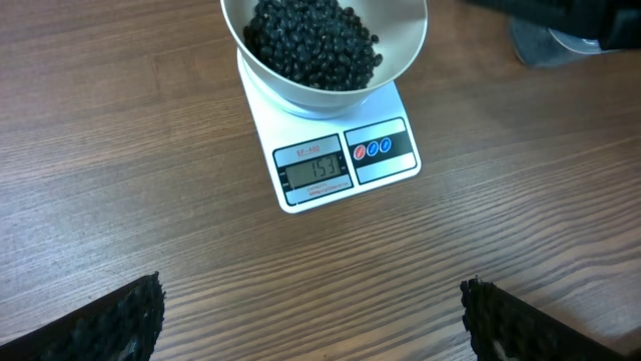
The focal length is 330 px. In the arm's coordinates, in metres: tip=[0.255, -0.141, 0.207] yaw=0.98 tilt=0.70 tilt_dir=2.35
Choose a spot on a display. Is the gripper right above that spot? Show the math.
Display: pixel (305, 173)
Spot straight below the gripper: (282, 268)
Gap right in the picture ≈ 0.018 m
Gap up in the picture ≈ 0.088 m
Picture right, in the arm's axes = (cos(yaw), sin(yaw)) = (cos(0.98), sin(0.98)) = (0.557, 0.830)
Picture up, in the arm's axes = (-sin(yaw), cos(yaw)) = (-0.830, 0.557)
Move = gap right × picture right + gap up × picture up = 0.018 × (0.557, 0.830) + 0.088 × (-0.830, 0.557) = (-0.063, 0.064) m
Goal = tip + move = (0.255, -0.141) + (-0.063, 0.064) = (0.192, -0.077) m
Length of the move = √((-0.063)² + 0.064²) = 0.090 m
Lined up (within 0.02 m)? 0.090 ≥ 0.02, so no
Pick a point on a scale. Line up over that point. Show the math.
Scale: pixel (339, 155)
Spot straight below the gripper: (282, 268)
Gap right in the picture ≈ 0.049 m
Gap up in the picture ≈ 0.108 m
Picture right, in the arm's axes = (cos(yaw), sin(yaw)) = (cos(0.98), sin(0.98)) = (0.557, 0.830)
Picture up, in the arm's axes = (-sin(yaw), cos(yaw)) = (-0.830, 0.557)
Move = gap right × picture right + gap up × picture up = 0.049 × (0.557, 0.830) + 0.108 × (-0.830, 0.557) = (-0.062, 0.101) m
Goal = tip + move = (0.255, -0.141) + (-0.062, 0.101) = (0.193, -0.040) m
Length of the move = √((-0.062)² + 0.101²) = 0.119 m
Already lined up (within 0.02 m)? 0.119 ≥ 0.02, so no
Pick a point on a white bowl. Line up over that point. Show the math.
White bowl: pixel (395, 19)
Spot straight below the gripper: (282, 268)
Gap right in the picture ≈ 0.093 m
Gap up in the picture ≈ 0.229 m
Picture right, in the arm's axes = (cos(yaw), sin(yaw)) = (cos(0.98), sin(0.98)) = (0.557, 0.830)
Picture up, in the arm's axes = (-sin(yaw), cos(yaw)) = (-0.830, 0.557)
Move = gap right × picture right + gap up × picture up = 0.093 × (0.557, 0.830) + 0.229 × (-0.830, 0.557) = (-0.138, 0.205) m
Goal = tip + move = (0.255, -0.141) + (-0.138, 0.205) = (0.117, 0.064) m
Length of the move = √((-0.138)² + 0.205²) = 0.247 m
Already lined up (within 0.02 m)? 0.247 ≥ 0.02, so no
